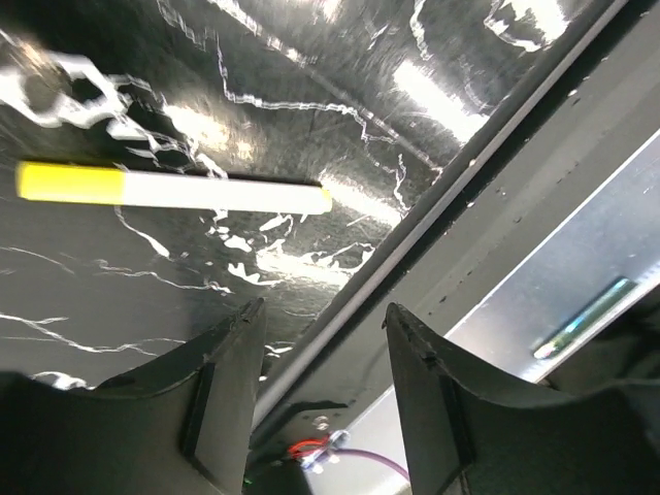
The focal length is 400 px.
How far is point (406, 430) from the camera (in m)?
0.10
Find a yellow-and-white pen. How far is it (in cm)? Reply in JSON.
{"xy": [39, 180], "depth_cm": 13.3}
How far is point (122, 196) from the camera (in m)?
0.15
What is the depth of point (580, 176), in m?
0.30
